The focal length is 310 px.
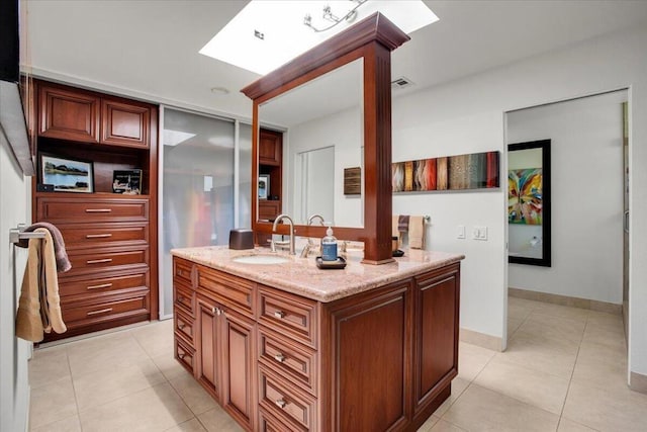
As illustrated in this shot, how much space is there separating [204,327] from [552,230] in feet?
14.1

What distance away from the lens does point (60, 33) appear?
84.6 inches

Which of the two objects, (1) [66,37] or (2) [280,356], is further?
(1) [66,37]

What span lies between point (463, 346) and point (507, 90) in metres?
2.24

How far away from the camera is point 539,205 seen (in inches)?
162

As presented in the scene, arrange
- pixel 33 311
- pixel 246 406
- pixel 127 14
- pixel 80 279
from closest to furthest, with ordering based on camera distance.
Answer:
pixel 33 311 → pixel 246 406 → pixel 127 14 → pixel 80 279

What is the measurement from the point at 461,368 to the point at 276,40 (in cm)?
303

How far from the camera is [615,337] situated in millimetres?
2914

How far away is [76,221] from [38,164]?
62 centimetres

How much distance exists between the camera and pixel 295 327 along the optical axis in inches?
49.7

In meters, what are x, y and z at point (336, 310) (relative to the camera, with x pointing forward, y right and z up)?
(1.19, 0.05, -0.36)

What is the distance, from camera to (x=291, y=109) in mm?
2623

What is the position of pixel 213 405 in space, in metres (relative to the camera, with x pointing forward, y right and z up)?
(1.97, -0.69, -1.20)

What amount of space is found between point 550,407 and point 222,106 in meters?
3.96

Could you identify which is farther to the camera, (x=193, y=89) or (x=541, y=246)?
(x=541, y=246)

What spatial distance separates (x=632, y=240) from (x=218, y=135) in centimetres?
395

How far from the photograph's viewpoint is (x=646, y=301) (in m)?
2.02

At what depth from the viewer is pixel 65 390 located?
2129 mm

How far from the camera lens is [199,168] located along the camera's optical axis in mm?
3668

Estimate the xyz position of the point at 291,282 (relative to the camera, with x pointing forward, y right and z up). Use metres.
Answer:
(1.27, -0.13, -0.27)

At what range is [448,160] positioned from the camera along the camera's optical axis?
9.54 ft

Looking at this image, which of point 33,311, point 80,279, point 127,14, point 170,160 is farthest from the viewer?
point 170,160

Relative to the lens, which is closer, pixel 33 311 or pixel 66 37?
pixel 33 311
